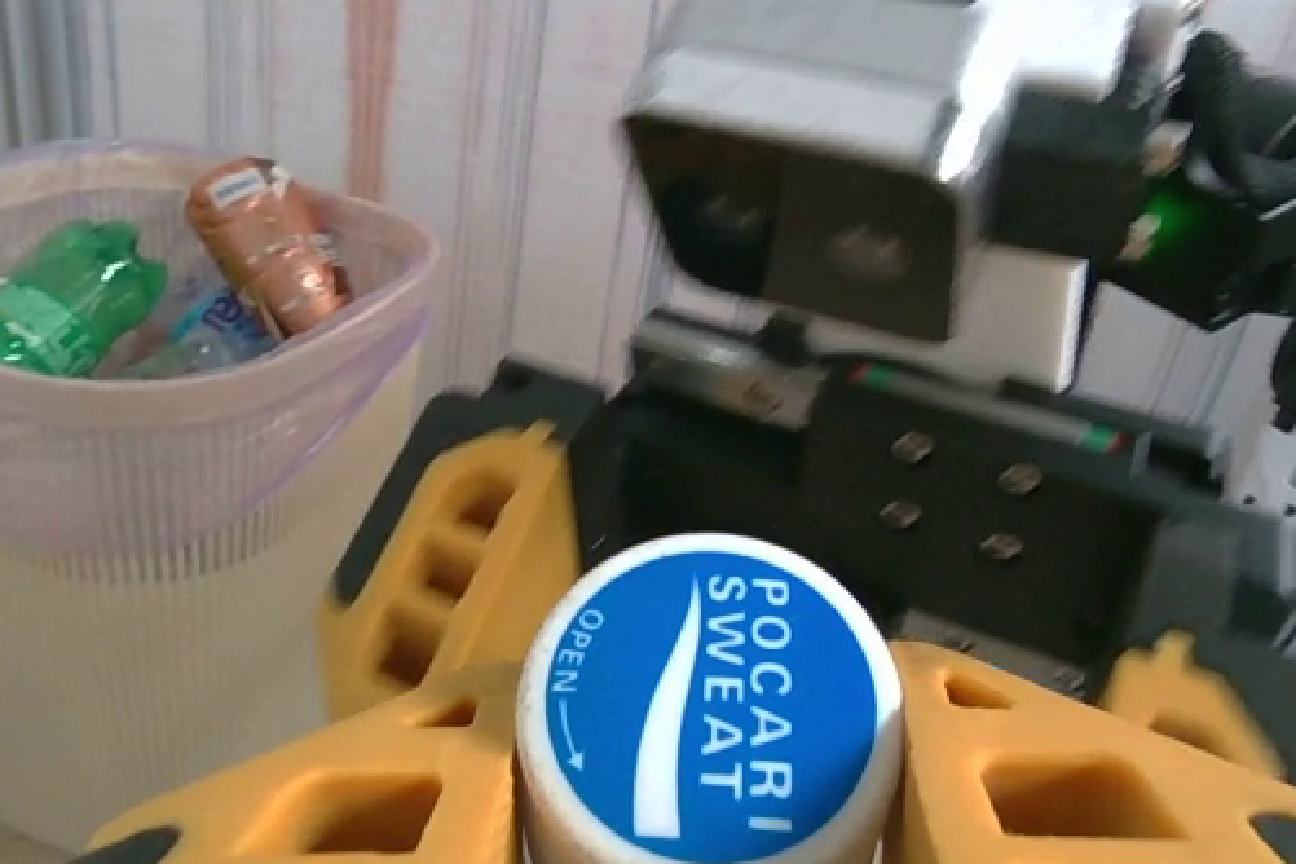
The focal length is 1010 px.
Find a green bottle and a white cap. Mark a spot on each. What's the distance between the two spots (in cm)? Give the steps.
Green bottle: at (47, 319), depth ~ 47.1 cm
White cap: at (710, 694), depth ~ 7.5 cm
Difference across the image ~ 30.6 cm
Depth difference = 47.1 - 7.5 = 39.6 cm
Total distance = sqrt(difference across the image**2 + depth difference**2) = sqrt(30.6**2 + 39.6**2) = 50.0 cm
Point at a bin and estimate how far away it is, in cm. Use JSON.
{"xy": [107, 557], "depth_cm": 39.6}
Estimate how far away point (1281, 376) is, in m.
0.452
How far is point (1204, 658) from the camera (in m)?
0.123
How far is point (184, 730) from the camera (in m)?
0.456
